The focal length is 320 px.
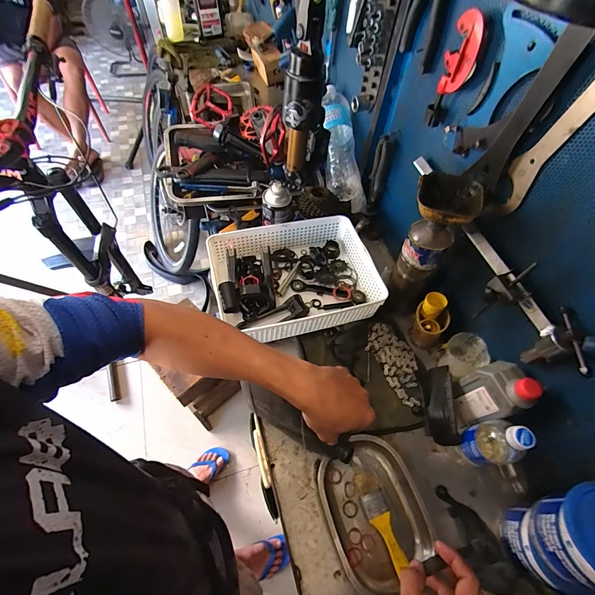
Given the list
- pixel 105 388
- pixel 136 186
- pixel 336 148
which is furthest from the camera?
pixel 136 186

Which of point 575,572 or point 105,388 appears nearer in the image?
point 575,572

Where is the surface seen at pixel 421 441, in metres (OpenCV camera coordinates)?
(0.227, 0.263, 0.582)

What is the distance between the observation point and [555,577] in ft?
1.42

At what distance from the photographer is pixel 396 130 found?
2.185 ft

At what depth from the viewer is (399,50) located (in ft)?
1.95

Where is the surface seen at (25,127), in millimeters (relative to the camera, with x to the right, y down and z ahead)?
(-511, -320, 596)

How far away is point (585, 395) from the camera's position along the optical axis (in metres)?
0.43

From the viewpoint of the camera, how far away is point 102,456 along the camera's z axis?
1.003ft

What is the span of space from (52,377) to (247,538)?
1197mm

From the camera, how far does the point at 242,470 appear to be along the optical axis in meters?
1.27

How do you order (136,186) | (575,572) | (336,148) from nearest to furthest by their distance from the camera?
1. (575,572)
2. (336,148)
3. (136,186)

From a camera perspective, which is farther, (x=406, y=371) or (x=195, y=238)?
(x=195, y=238)

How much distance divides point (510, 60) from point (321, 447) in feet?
1.90

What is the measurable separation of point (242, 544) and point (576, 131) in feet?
4.65

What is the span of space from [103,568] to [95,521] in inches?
1.28

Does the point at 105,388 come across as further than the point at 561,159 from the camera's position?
Yes

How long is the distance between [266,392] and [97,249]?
71.9 cm

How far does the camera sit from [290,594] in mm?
1082

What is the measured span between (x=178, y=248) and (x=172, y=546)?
1.41 m

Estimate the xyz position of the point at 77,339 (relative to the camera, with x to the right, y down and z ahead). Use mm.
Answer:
(-199, 38, 288)

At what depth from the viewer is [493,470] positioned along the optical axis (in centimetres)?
56.1

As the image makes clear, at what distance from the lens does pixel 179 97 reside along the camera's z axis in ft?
3.75
